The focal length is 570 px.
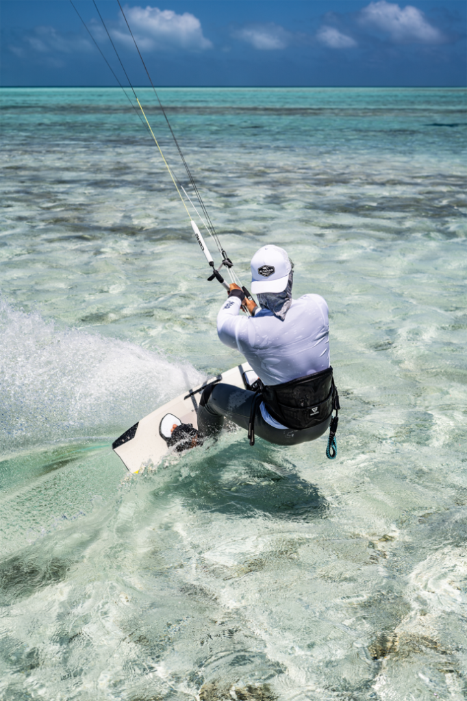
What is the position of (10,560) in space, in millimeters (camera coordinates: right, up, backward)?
(-1461, -1376, -3754)

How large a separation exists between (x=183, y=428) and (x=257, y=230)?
840 centimetres

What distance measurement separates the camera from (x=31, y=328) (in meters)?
7.37

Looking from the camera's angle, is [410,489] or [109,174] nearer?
[410,489]

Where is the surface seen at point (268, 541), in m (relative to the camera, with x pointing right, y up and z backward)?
(0.24, -1.30, -3.90)

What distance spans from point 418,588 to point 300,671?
0.94 metres

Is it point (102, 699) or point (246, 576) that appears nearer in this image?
point (102, 699)

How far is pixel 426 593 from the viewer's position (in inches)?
136

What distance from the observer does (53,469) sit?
477 centimetres

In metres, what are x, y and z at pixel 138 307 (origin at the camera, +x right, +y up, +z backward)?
(-1.39, 0.64, -8.38)

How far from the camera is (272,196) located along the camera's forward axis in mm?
15938

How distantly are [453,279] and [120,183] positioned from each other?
11.5 metres

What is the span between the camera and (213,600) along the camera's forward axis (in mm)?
3430

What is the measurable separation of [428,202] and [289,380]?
504 inches

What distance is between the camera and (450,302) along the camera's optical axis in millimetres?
8445

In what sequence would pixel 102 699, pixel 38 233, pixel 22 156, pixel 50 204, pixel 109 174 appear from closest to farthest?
pixel 102 699, pixel 38 233, pixel 50 204, pixel 109 174, pixel 22 156

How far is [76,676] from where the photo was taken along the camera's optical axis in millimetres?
2971

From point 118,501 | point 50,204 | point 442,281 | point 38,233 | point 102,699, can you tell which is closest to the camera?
point 102,699

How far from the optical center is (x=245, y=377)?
17.2 feet

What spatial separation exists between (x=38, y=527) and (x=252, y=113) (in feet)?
179

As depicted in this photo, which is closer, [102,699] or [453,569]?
[102,699]

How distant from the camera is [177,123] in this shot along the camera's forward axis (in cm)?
4078

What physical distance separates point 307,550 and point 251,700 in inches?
45.3
